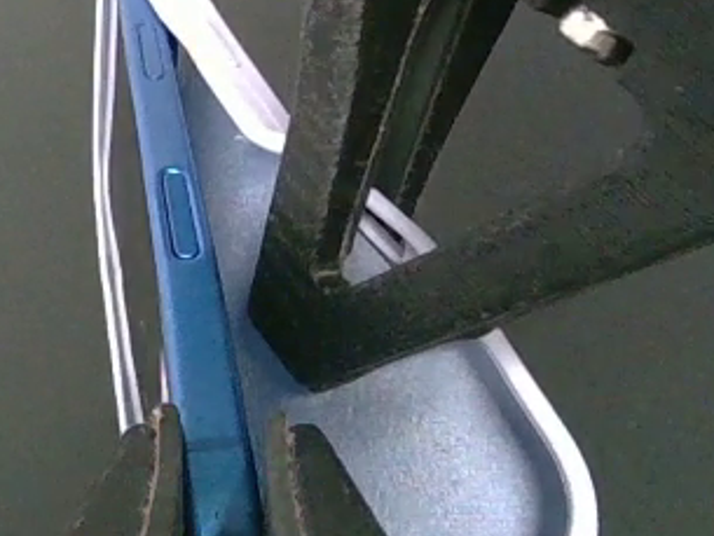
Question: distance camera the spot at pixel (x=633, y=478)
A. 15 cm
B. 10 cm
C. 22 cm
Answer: C

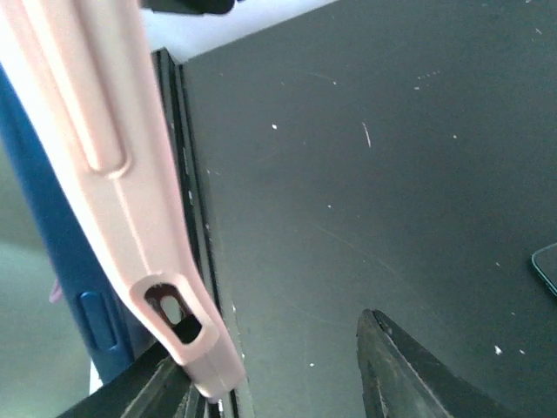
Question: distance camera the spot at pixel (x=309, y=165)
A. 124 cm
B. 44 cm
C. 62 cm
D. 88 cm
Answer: B

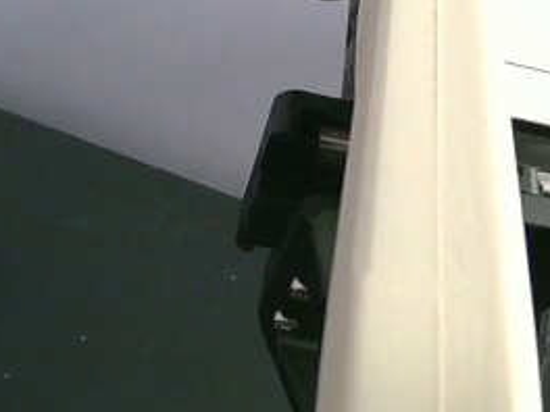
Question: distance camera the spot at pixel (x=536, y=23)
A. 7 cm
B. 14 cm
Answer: B

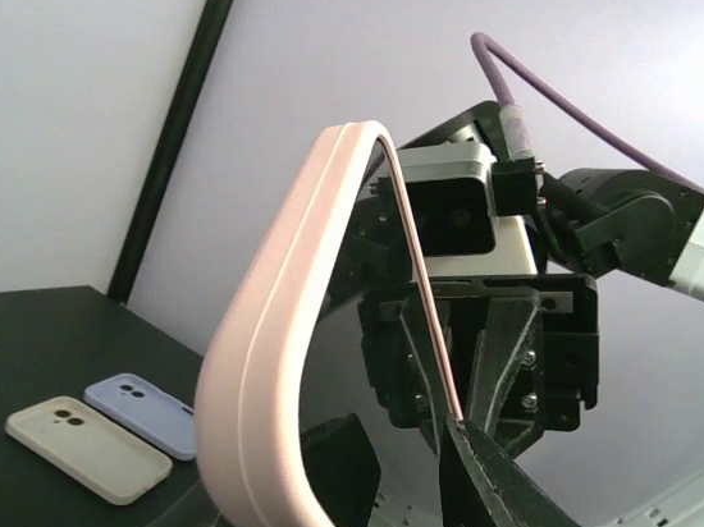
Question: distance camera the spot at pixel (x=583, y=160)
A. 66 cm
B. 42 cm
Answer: A

